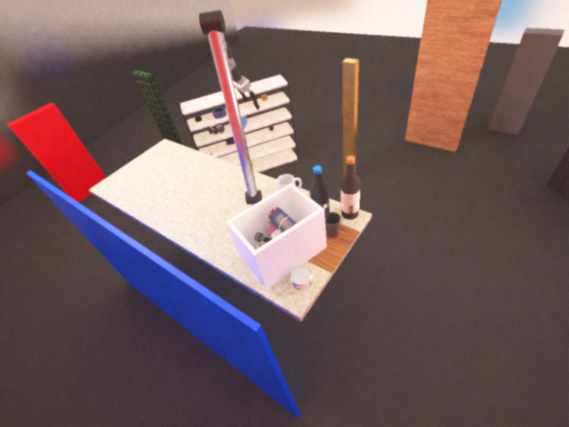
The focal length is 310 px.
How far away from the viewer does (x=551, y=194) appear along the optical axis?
7.422 ft

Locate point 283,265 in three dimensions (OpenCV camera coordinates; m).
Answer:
(-0.005, 0.192, 1.156)

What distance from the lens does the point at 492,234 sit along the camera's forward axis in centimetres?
209.8

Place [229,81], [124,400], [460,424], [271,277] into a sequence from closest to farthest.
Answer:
[229,81] → [271,277] → [460,424] → [124,400]

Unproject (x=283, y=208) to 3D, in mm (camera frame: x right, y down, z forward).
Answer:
(-5, -20, 1279)

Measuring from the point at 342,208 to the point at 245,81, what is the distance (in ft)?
2.221

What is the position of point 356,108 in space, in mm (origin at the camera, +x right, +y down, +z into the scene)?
(521, -760, 2275)

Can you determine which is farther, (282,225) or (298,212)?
(298,212)

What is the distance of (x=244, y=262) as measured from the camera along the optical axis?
4.184 ft

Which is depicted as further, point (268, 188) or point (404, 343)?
point (404, 343)

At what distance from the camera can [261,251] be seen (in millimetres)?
1034

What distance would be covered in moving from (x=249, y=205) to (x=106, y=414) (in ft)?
4.451

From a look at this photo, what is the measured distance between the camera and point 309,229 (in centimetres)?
113.2

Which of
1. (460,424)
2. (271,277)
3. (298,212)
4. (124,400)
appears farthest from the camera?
(124,400)

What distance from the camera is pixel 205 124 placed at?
2481mm

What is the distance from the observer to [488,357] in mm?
1593

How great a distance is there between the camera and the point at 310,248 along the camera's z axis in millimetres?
1208

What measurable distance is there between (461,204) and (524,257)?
0.537m

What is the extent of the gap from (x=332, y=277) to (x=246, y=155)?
1.161m

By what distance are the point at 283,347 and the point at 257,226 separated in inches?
35.04

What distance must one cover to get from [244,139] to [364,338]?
1.283 meters

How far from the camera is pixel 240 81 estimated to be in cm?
133.1
